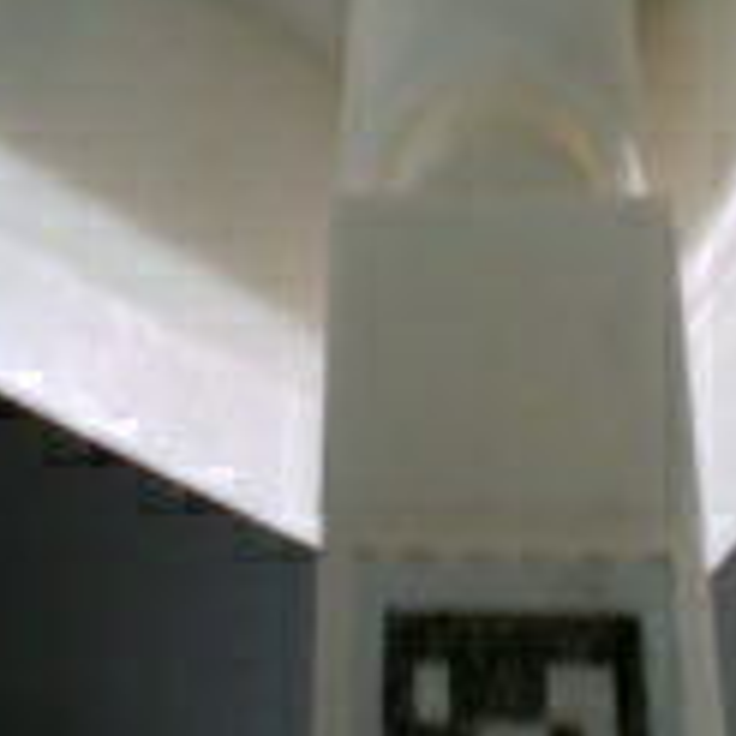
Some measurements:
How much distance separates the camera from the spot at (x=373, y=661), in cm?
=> 6.8
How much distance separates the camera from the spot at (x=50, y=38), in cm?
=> 10.5
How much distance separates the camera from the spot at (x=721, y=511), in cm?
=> 11.6
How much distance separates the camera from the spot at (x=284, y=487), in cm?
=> 12.3
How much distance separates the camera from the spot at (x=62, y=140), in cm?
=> 10.3
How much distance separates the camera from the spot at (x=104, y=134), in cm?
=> 10.5
